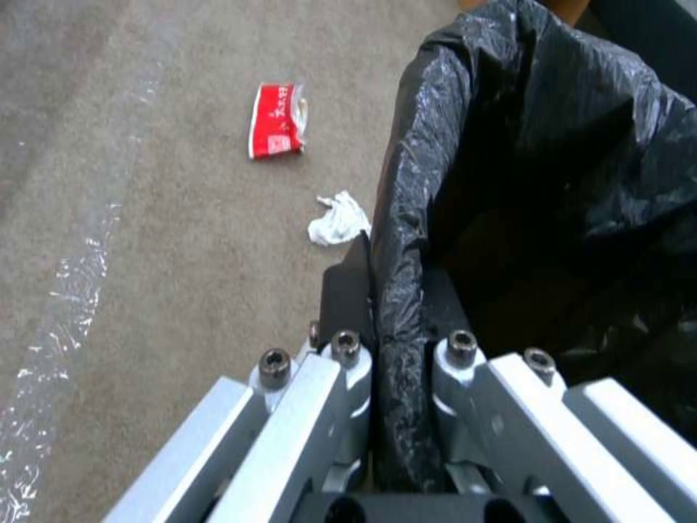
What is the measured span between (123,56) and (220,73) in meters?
0.159

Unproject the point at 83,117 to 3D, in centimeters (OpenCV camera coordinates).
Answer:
(-39.4, -16.1, 52.1)

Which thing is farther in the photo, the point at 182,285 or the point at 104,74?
the point at 104,74

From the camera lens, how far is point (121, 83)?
576 mm

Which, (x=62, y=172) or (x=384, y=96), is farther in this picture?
(x=384, y=96)

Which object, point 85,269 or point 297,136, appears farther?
point 297,136

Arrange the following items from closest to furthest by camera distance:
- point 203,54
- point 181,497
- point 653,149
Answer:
1. point 181,497
2. point 653,149
3. point 203,54

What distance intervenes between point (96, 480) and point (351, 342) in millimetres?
375

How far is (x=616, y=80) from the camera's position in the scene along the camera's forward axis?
0.141 m

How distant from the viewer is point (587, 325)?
21.5cm

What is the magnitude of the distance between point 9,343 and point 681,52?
5.353ft

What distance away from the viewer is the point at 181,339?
42.6 cm

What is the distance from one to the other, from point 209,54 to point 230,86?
0.078 metres

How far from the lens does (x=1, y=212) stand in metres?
0.418

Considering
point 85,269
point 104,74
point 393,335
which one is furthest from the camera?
point 104,74

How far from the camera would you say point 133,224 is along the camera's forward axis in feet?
1.551

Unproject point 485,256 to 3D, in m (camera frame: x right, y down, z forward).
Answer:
(0.078, -0.002, 0.200)

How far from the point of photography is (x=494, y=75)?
12.7cm

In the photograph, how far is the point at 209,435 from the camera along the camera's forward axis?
0.069 metres

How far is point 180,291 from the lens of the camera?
17.82 inches

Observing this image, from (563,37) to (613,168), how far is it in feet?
0.202

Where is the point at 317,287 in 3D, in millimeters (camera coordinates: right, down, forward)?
(-45, 29, 534)

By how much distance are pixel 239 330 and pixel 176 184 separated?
0.665ft
